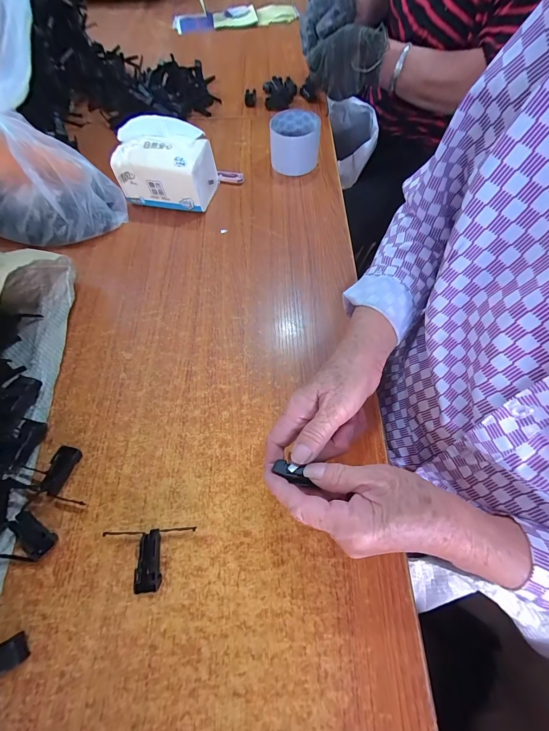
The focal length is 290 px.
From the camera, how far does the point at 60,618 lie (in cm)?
25.6

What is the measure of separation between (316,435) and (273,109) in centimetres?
70.7

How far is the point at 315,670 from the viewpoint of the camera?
23.8 cm

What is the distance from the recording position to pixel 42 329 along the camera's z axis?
1.241ft

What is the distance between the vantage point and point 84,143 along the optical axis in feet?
1.970

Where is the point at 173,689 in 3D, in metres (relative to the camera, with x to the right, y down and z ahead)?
(-0.082, 0.263, 0.234)

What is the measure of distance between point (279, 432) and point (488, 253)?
0.695 ft

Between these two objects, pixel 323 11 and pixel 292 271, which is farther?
pixel 323 11

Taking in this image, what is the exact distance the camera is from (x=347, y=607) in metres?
0.254

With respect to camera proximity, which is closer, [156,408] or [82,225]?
[156,408]

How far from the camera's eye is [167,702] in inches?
9.09

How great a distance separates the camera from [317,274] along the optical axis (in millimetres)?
417

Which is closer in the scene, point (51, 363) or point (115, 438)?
point (115, 438)

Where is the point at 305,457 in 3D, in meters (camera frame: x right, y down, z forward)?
(0.025, 0.075, 0.237)

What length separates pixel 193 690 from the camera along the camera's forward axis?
23.4cm

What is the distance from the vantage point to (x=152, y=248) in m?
0.444

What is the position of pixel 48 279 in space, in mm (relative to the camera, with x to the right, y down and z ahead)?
(-308, -118, 397)

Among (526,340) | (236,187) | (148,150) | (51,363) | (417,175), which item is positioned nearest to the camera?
(526,340)

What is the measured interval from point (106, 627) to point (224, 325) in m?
0.322

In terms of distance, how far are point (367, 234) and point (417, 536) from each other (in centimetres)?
62.3

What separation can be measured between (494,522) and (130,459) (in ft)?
1.085

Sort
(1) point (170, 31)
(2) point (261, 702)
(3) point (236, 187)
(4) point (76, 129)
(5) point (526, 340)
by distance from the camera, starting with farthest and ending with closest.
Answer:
(1) point (170, 31), (4) point (76, 129), (3) point (236, 187), (2) point (261, 702), (5) point (526, 340)

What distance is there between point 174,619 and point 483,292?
377mm
